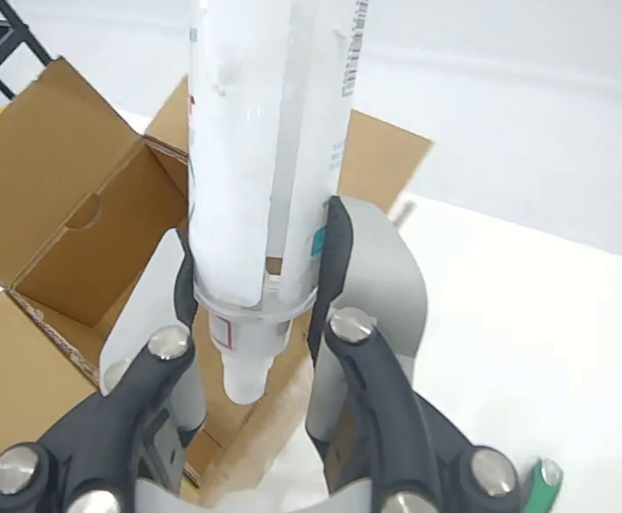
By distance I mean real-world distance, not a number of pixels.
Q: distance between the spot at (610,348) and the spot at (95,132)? About 23.3 inches.
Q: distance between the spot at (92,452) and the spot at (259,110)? About 2.7 inches.
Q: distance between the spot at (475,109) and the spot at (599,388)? About 46.3 inches.
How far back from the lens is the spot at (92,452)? It's roughly 2.6 inches from the lens.
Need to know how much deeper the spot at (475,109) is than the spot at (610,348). My estimate is 37.7 inches.
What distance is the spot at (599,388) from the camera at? Close to 17.6 inches.
